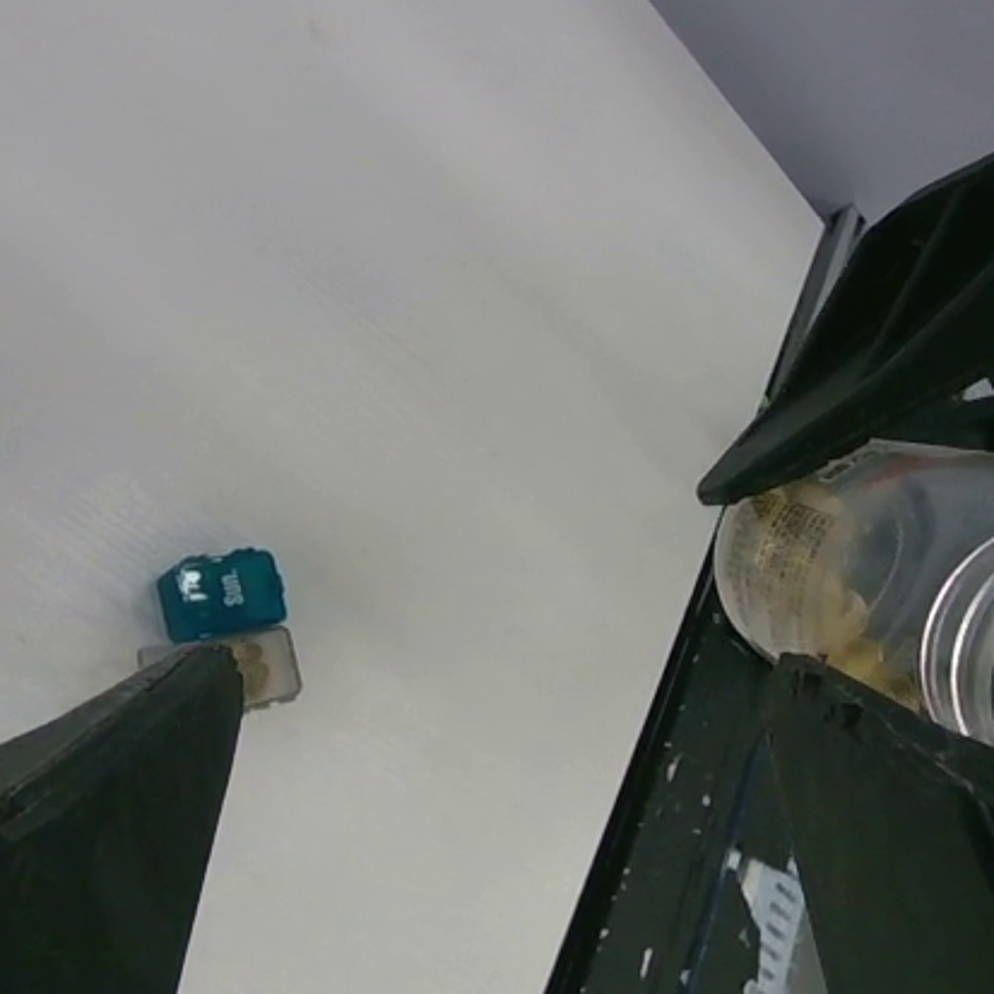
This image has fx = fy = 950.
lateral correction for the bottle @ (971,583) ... Right.
